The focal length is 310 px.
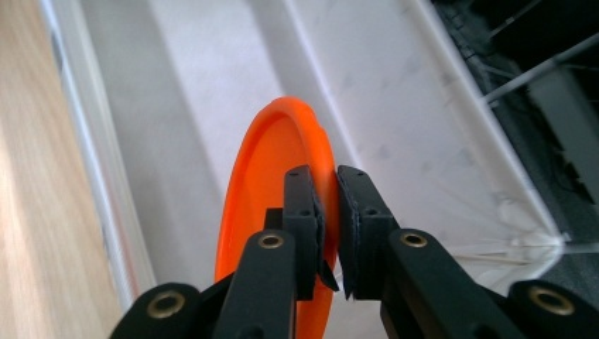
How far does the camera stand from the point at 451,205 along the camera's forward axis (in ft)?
0.990

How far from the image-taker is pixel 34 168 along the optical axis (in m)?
0.289

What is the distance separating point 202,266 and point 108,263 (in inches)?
3.37

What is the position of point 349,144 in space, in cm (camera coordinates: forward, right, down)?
(40.9, 6.7, -3.2)

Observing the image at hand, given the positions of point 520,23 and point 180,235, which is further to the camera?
point 520,23

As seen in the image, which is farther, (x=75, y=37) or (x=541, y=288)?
(x=75, y=37)

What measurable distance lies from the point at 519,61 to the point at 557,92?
0.369 meters

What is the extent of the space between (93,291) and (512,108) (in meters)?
1.979

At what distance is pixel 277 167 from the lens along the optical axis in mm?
198

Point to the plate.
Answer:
(273, 184)

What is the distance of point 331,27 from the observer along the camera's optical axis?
0.389 m

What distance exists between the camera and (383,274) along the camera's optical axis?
79 millimetres

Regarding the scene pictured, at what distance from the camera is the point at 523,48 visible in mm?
1451

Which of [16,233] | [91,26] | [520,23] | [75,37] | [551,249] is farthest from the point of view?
[520,23]

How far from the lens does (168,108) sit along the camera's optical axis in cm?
34.7

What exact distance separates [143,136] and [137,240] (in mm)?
111

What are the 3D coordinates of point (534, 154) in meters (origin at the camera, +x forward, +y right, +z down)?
(1.623, 1.256, -0.078)

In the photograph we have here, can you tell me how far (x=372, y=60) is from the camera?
345 mm
